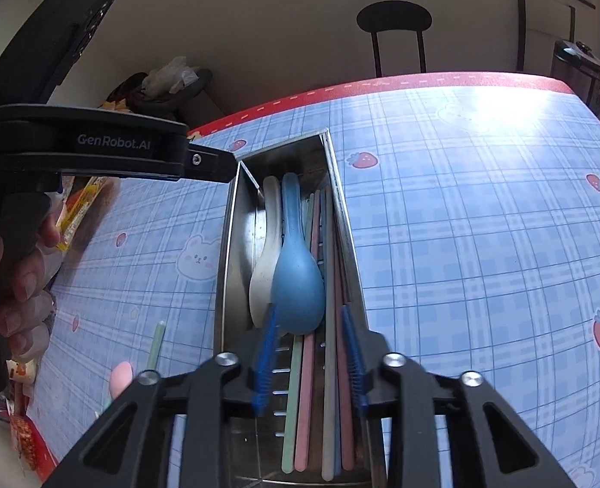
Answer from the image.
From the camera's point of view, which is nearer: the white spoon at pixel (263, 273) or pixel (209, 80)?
The white spoon at pixel (263, 273)
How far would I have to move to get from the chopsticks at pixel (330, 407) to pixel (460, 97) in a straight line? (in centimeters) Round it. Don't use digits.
Thirty-six centimetres
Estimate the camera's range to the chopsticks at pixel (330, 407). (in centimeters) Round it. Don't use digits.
Fourteen centimetres
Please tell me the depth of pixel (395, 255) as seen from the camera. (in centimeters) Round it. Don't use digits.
Nineteen centimetres
